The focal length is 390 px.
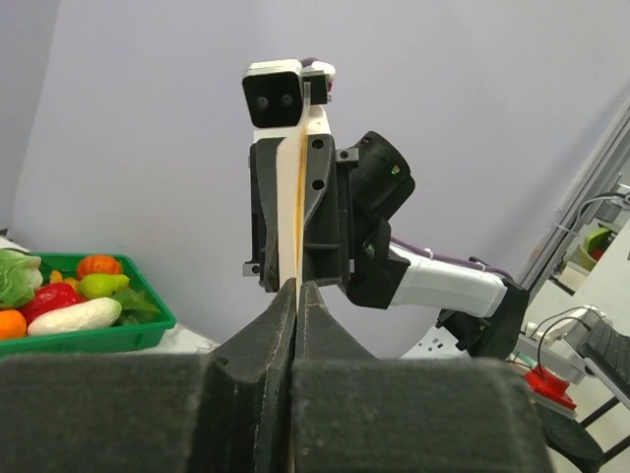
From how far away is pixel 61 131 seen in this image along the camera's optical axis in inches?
31.44

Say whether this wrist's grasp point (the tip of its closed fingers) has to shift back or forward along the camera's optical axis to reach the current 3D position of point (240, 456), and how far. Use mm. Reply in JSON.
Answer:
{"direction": "back", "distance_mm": 96}

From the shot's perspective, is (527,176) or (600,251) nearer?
(527,176)

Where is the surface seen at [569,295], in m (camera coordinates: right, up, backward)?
(2.031, -0.434, -3.078)

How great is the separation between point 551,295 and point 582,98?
305.1 centimetres

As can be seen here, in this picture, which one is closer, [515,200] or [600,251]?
[515,200]

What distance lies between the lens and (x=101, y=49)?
747mm

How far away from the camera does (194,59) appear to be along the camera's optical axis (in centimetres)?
72.9

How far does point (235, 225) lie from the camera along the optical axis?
0.801 meters

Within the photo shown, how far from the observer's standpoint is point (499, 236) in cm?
73.9

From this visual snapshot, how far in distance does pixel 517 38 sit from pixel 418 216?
1.133 ft

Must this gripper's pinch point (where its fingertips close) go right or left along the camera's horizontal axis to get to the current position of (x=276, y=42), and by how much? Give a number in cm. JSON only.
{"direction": "left", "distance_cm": 7.0}

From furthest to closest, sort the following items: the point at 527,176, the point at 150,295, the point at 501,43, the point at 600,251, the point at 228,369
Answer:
the point at 600,251, the point at 150,295, the point at 527,176, the point at 501,43, the point at 228,369

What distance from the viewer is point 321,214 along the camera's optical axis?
0.843 feet

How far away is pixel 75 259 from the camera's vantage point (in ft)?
2.483

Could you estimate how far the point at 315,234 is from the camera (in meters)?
0.255

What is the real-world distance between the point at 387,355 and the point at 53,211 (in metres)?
0.800

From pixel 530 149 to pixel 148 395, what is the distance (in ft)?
2.610

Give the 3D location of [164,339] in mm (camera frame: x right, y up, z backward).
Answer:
(-300, -192, -753)

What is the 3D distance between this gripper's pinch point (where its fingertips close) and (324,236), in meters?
0.109

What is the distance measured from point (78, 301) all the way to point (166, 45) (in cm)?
49.5

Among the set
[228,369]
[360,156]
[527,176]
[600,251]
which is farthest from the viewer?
[600,251]

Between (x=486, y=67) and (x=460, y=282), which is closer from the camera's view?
(x=460, y=282)

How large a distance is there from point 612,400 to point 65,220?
2.111 m

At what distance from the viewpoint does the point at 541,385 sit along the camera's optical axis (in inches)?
49.31

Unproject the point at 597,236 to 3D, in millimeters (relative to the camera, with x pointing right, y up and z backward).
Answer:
(2297, 35, -3135)

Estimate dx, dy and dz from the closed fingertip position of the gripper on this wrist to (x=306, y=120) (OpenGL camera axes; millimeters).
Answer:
(-2, 106, -129)
